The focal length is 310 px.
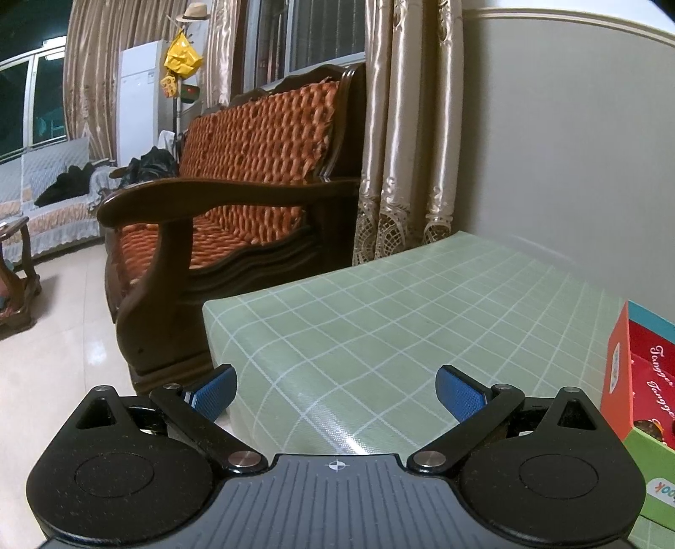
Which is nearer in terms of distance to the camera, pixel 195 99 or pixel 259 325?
pixel 259 325

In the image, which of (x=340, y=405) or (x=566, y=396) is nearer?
(x=566, y=396)

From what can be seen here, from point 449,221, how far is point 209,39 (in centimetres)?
192.4

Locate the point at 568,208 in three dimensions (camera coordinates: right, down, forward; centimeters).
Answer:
(44.8, -16.1, 47.4)

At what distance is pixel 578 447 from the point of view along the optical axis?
0.173ft

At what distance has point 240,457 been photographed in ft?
0.20

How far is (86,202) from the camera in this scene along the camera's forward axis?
5.517 feet

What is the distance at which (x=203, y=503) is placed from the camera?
0.146ft

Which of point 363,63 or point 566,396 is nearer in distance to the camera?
point 566,396

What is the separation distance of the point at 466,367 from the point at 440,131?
0.52 m

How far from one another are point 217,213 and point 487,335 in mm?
1155

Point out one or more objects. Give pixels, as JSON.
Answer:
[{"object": "wooden sofa", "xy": [236, 178]}, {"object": "box", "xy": [620, 372]}]

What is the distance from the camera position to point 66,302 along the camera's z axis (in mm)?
1157

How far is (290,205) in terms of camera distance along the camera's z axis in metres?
0.64

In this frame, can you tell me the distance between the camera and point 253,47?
4.567 ft

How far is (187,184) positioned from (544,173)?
26.17 inches

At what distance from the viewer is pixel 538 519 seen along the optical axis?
0.04 m

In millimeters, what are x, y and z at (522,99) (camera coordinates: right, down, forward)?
(380, -394, 473)
